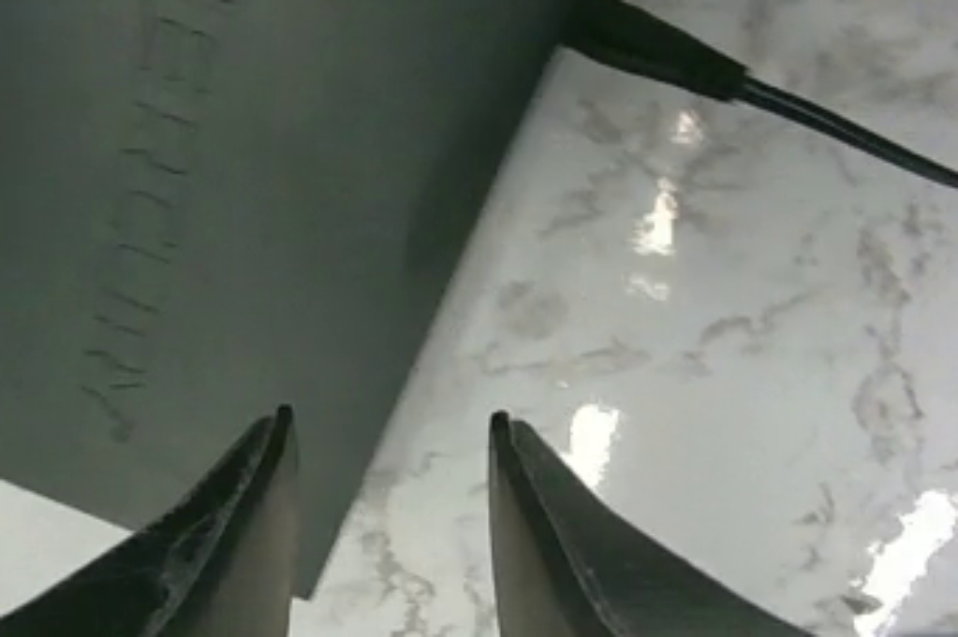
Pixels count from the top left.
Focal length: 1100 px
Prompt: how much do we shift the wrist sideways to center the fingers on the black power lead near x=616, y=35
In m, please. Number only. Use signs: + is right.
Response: 0.031

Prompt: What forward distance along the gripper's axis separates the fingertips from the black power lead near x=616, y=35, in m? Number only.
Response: 0.042

